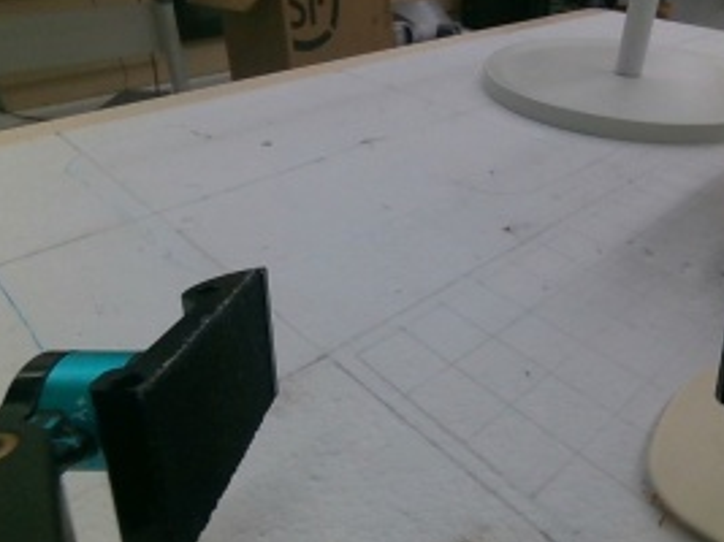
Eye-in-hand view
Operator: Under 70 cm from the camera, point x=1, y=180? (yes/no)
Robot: Yes.
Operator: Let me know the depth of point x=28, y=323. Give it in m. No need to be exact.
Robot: 0.21
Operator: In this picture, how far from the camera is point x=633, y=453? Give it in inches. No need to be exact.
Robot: 6
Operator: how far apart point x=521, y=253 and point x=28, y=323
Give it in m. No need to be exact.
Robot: 0.18
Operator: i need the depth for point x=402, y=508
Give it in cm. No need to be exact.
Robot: 14
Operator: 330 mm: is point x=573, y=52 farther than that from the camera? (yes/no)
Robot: Yes.
